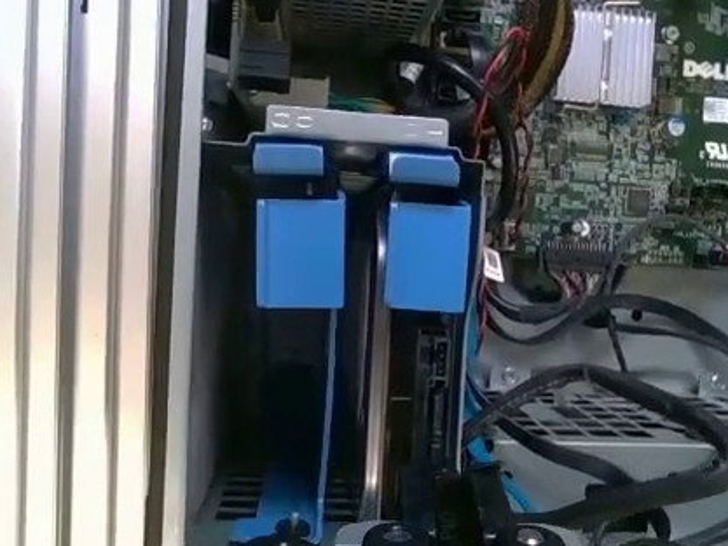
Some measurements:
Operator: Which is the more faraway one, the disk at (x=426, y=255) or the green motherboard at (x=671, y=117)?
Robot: The green motherboard
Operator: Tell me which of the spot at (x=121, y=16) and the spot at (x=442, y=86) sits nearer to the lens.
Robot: The spot at (x=442, y=86)
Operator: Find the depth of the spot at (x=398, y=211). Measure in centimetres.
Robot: Approximately 16.8 centimeters
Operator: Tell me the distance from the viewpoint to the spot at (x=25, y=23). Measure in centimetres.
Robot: Approximately 30.3 centimeters
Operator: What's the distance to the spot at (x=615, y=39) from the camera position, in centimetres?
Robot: Approximately 30.6 centimeters
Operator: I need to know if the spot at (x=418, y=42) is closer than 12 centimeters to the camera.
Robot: No
